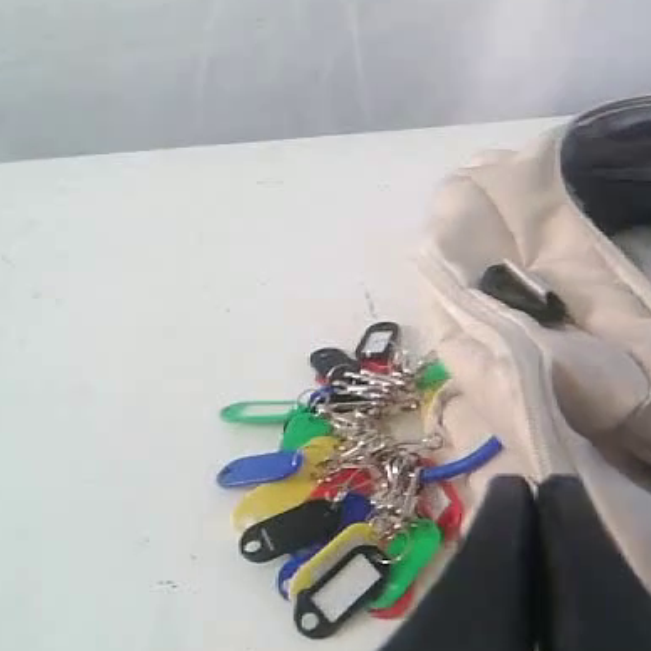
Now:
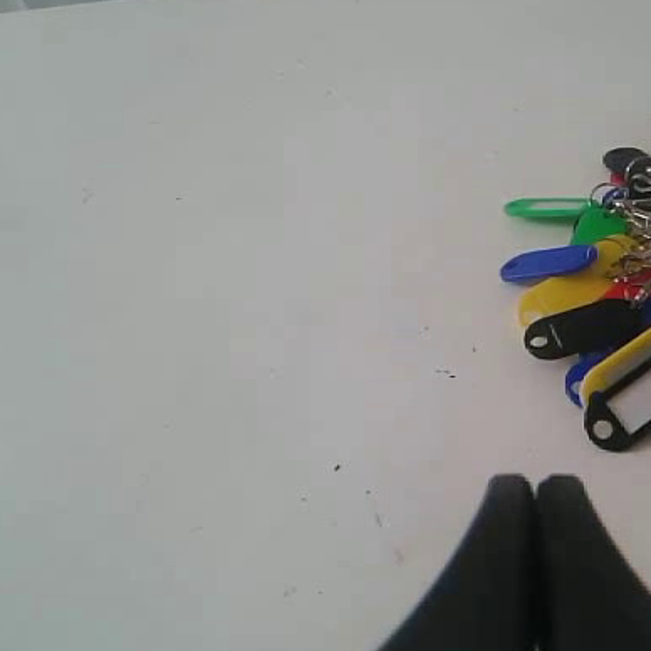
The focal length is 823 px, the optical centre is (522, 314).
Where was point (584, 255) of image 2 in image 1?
[291, 462]
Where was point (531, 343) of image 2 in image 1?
[245, 548]
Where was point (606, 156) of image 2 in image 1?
[312, 356]
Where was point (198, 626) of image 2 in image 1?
out of view
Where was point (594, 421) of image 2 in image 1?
[302, 615]
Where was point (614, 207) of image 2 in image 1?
[318, 412]
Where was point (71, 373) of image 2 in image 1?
out of view
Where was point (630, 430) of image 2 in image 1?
[332, 619]
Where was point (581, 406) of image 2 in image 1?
[290, 602]
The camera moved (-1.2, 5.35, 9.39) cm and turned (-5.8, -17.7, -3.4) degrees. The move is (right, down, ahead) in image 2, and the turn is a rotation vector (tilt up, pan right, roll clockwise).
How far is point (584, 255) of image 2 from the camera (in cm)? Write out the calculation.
Match in image 1: (291, 462)
Lens distortion: small
Corrected for the turn = (291, 462) rotated by (5.8, 17.7, 3.4) degrees = (547, 367)
Shift in y = 367 - 255 = 112 px
Pixels from centre = 367 - 314 = 53 px
Depth = (focal length * move down - pixels from centre * move ahead) / shift = (823 * 5.35 - 53 * 9.39) / 112 = (4403.05 - 497.67) / 112 = 3905.38 / 112 = 34.9 cm
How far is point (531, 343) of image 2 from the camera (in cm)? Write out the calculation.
Match in image 1: (245, 548)
Lens distortion: small
Corrected for the turn = (245, 548) rotated by (5.8, 17.7, 3.4) degrees = (502, 441)
Shift in y = 441 - 343 = 98 px
Pixels from centre = 441 - 314 = 127 px
Depth = (focal length * move down - pixels from centre * move ahead) / shift = (823 * 5.35 - 127 * 9.39) / 98 = (4403.05 - 1192.53) / 98 = 3210.52 / 98 = 32.8 cm
